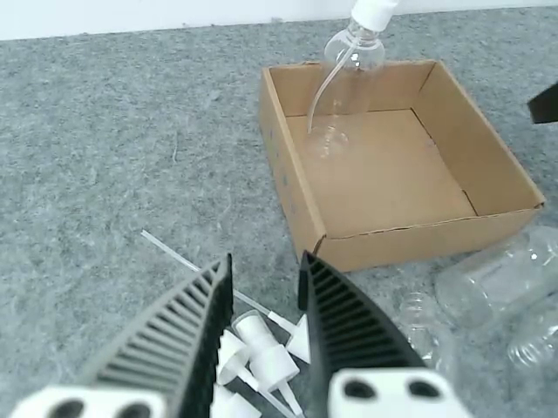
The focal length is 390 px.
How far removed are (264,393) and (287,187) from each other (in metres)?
0.161

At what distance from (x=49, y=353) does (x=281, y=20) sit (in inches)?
18.54

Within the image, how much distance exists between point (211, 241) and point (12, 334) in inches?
6.03

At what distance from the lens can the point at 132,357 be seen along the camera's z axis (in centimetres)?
8.9

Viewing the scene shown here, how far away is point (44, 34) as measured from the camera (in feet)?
1.511

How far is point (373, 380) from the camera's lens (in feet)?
0.259

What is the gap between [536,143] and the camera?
44.9 centimetres

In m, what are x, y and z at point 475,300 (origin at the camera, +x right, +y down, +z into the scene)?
(0.152, 0.068, 0.306)

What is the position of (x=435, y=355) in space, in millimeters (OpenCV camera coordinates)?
(116, 106, 293)

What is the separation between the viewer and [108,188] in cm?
35.1

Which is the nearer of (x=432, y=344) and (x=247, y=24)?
(x=432, y=344)

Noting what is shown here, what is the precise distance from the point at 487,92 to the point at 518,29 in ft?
0.577

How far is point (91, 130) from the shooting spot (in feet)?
1.262

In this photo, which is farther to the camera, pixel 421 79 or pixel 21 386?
pixel 421 79

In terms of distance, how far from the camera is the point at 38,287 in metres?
0.296

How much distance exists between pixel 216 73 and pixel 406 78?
21.1 centimetres

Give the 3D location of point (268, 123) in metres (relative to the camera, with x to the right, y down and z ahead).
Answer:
(-0.011, -0.086, 0.379)

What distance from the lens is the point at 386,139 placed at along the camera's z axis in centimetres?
43.7

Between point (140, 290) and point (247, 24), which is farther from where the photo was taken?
point (247, 24)

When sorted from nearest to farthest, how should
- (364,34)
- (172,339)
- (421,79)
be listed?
(172,339) → (364,34) → (421,79)

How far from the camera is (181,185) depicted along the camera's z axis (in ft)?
1.176

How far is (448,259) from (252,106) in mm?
248

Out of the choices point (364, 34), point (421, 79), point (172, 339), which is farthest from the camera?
point (421, 79)
